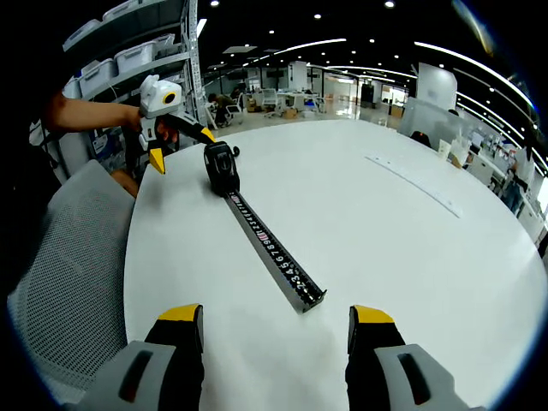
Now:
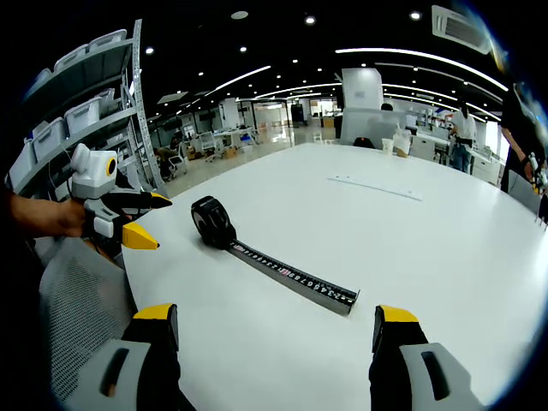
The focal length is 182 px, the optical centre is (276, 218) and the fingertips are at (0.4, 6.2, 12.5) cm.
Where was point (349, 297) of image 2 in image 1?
[312, 294]
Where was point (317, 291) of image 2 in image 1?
[281, 270]
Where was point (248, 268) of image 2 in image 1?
[234, 221]
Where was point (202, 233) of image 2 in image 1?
[209, 176]
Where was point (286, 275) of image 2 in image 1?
[261, 240]
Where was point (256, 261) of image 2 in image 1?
[243, 216]
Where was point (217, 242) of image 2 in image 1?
[216, 187]
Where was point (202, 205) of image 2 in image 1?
[211, 148]
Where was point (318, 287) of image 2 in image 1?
[286, 266]
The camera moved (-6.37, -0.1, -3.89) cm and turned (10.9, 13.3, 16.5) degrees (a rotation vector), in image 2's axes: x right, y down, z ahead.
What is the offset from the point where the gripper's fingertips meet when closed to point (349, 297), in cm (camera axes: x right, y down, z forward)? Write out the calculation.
Match in image 1: (312, 294)
Lens distortion: too large to triangulate
Depth ≈ 18.3 cm
Right of the camera ≈ 8.4 cm
Down from the camera ≈ 9.1 cm
Offset = (right, down, depth) − fingertips = (8.4, 9.1, 18.3) − (0.4, 6.2, 12.5) = (8.0, 2.9, 5.8) cm
Between the fingers? no
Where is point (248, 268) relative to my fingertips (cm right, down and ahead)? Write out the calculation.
Match in image 1: (234, 221)
Lens distortion: small
Corrected for the turn = (234, 221) rotated by (-10.9, -13.3, -16.5) degrees = (193, 278)
Parallax in x = 193 − 248 = -55 px
Pixels from centre = 193 − 276 = -83 px
Depth = (focal length × move right − pixels from centre × move ahead) ÷ parallax = (182 × (-6.37) − (-83) × (-3.89)) ÷ (-55) = (-1159.34 − 322.87) ÷ (-55) = -1482.21 ÷ (-55) = 26.9 cm
Right of the camera ≈ -4.3 cm
Down from the camera ≈ 7.7 cm
Offset = (right, down, depth) − fingertips = (-4.3, 7.7, 26.9) − (0.4, 6.2, 12.5) = (-4.7, 1.5, 14.4) cm
Between the fingers? no
